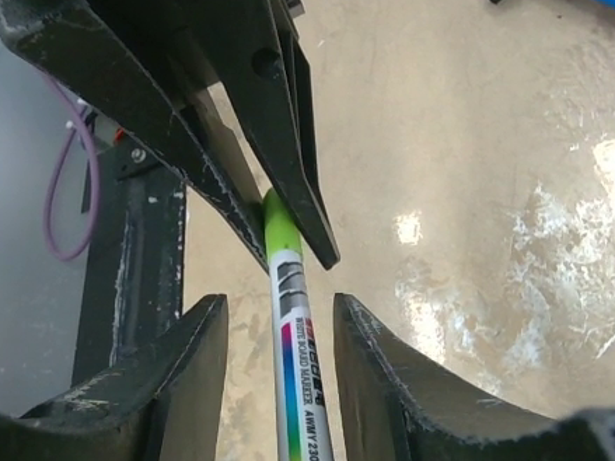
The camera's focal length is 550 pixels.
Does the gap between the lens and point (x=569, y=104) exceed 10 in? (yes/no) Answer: Yes
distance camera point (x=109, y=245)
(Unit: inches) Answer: Close to 19.4 in.
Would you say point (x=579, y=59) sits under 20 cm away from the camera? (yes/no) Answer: No
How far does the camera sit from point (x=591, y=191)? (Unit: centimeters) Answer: It's about 31.2 cm away.
